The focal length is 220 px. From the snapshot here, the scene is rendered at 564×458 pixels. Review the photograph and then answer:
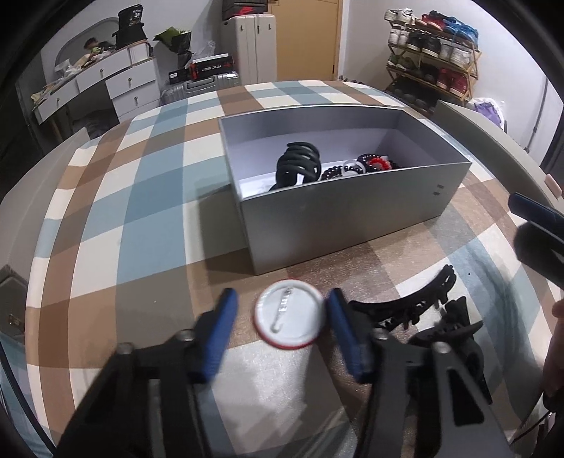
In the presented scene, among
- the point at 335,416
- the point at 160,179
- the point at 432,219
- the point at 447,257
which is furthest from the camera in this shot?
the point at 160,179

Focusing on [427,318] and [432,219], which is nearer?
[427,318]

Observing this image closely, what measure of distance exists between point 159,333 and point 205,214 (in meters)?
0.098

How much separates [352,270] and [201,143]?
229 millimetres

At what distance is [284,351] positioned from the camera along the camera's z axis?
0.109 meters

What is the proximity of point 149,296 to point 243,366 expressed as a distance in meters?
0.079

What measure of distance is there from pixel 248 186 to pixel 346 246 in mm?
96

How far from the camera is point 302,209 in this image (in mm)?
100

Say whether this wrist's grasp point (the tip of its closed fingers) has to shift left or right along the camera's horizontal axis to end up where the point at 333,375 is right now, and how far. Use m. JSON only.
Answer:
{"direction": "right", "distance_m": 0.028}

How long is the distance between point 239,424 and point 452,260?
7.56 inches

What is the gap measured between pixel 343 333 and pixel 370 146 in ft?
0.630

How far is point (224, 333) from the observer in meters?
0.091

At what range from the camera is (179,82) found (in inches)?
37.03

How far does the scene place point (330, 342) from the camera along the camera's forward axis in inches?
4.37

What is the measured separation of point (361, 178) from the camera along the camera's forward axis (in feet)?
0.313

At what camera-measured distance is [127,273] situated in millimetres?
134

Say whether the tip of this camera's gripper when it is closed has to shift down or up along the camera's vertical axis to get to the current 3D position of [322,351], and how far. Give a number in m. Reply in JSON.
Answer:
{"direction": "down", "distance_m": 0.027}

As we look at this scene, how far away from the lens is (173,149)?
23.5 cm

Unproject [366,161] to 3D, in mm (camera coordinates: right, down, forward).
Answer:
(79, -74, 184)

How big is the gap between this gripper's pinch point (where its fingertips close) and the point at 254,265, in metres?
0.026

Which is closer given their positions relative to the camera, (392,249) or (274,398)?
(274,398)

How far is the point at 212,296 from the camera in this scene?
0.417 feet

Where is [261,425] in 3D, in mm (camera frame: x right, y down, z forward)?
(-12, 98, 83)

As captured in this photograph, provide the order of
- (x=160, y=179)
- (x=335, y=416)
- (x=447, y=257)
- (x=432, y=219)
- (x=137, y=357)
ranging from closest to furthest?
1. (x=137, y=357)
2. (x=335, y=416)
3. (x=447, y=257)
4. (x=432, y=219)
5. (x=160, y=179)

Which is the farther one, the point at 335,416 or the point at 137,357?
the point at 335,416

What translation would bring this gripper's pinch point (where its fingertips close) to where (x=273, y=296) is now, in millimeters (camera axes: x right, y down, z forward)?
(-5, -2, -6)

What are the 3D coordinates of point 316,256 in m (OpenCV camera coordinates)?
(0.022, 0.010, 0.142)
